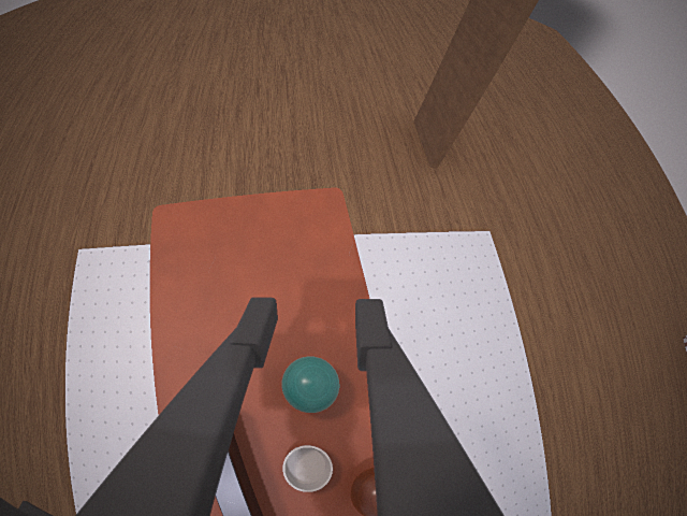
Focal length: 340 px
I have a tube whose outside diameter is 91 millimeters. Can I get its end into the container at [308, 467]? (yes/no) No.
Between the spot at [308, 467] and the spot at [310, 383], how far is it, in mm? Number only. 102
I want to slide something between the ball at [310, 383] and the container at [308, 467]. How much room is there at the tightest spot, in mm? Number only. 33
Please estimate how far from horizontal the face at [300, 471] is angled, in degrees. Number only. 0
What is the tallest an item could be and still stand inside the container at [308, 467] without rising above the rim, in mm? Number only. 21
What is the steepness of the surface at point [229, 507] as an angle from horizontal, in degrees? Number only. 0
